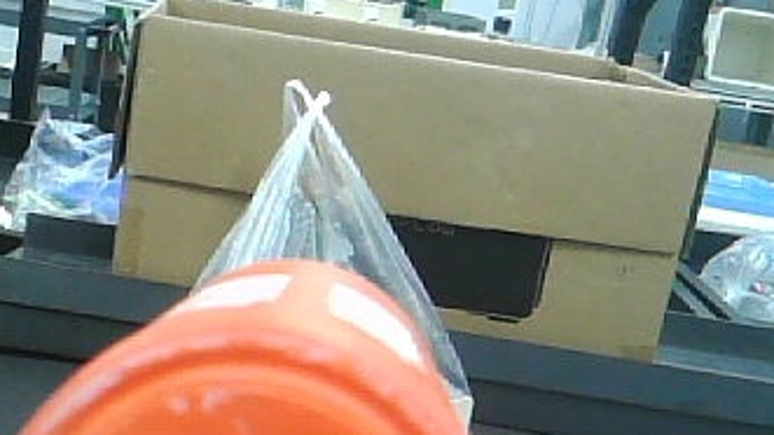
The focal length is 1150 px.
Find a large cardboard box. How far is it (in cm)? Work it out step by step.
Location: (531, 174)
Opposite edges: (126, 128), (692, 219)
Span in pixels = √((692 − 126)² + (219 − 128)²) = 573 px
Actual span ≈ 45.5 cm
Depth = focal length × actual span / span in pixels = 1150 × 45.5 / 573 = 91.3 cm
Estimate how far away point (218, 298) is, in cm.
11.8
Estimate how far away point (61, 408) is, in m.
0.093
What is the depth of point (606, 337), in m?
0.955
